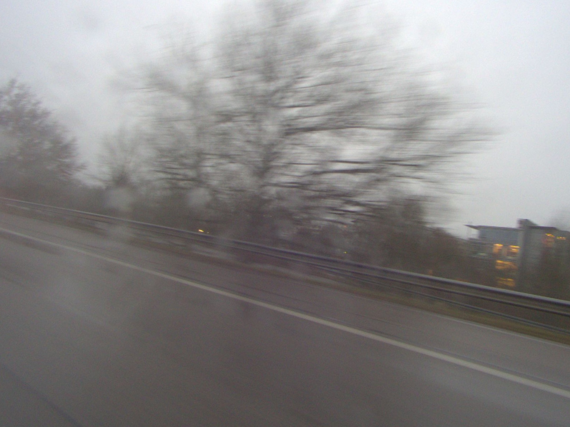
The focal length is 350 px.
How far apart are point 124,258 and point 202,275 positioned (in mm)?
2600

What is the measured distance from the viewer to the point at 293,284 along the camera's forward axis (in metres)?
9.03

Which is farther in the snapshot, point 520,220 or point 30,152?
point 520,220

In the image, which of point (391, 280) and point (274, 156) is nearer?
point (391, 280)

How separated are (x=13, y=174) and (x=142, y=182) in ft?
70.5

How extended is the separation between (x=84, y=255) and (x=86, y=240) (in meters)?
3.88

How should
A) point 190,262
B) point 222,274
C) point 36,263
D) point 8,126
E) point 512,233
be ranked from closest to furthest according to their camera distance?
point 36,263 < point 222,274 < point 190,262 < point 8,126 < point 512,233

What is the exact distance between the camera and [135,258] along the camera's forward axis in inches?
382

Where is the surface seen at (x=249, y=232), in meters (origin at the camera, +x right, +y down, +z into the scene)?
(-1.54, 0.80, 15.54)

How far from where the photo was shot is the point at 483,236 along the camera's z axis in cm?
7792

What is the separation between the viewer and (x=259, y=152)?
48.3 feet

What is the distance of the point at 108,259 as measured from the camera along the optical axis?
909cm

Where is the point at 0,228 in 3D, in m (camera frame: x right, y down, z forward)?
(-10.00, 0.50, 12.65)

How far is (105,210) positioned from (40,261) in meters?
21.1

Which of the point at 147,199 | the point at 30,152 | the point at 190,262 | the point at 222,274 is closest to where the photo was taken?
the point at 222,274

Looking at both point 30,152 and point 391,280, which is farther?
point 30,152

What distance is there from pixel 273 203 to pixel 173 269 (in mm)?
7008

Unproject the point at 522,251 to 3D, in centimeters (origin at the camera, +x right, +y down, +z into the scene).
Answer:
(4887, 741, 7073)

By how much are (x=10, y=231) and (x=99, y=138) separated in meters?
15.5

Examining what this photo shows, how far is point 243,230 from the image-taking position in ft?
52.0

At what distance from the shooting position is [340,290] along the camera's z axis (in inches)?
358

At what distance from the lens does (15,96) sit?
1434 inches

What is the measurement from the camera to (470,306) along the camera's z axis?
26.3 meters
